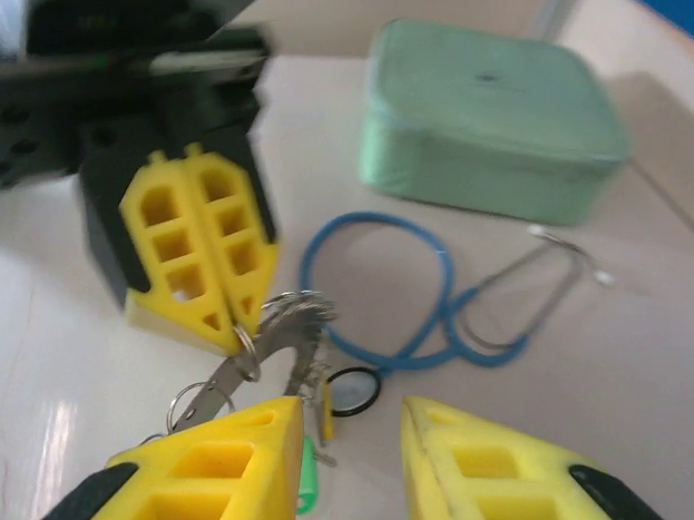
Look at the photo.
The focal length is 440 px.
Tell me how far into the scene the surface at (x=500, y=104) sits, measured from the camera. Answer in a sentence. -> It's about 430 mm away.
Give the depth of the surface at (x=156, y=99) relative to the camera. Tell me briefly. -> Close to 132 mm.
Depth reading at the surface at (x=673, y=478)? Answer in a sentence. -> The camera is 304 mm from the surface at (x=673, y=478).
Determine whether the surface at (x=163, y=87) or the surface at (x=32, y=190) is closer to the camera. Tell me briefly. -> Should be the surface at (x=163, y=87).
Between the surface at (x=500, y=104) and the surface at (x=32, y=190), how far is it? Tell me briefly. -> Around 451 mm.
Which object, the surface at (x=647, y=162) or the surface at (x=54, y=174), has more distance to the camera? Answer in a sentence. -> The surface at (x=647, y=162) is the more distant one.
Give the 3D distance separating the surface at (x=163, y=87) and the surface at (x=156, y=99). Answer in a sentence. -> They're about 4 mm apart.
